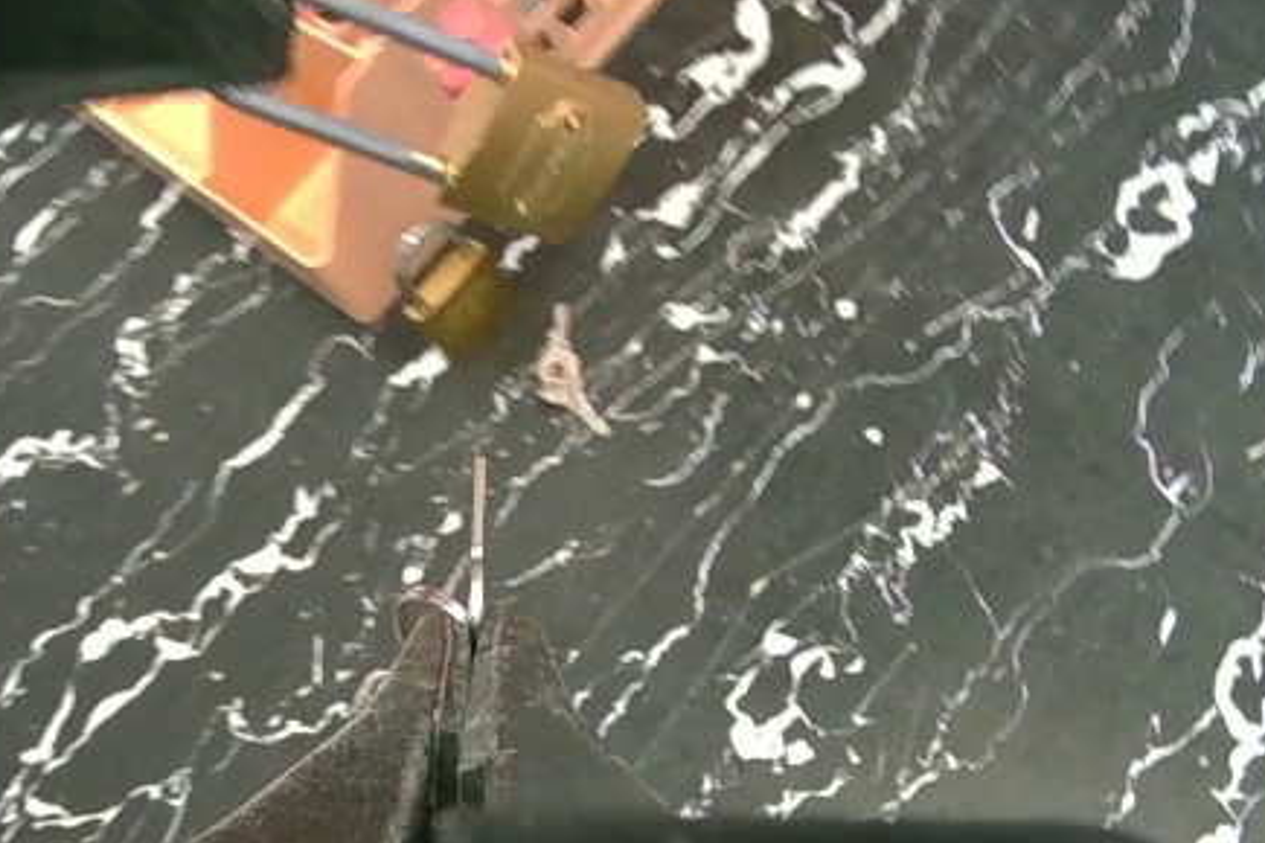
Side to side, the width of the small brass padlock located at (545, 129) is about 2.9cm.
Comparing the small brass padlock located at (545, 129) and the small key, the more distant object is the small key.
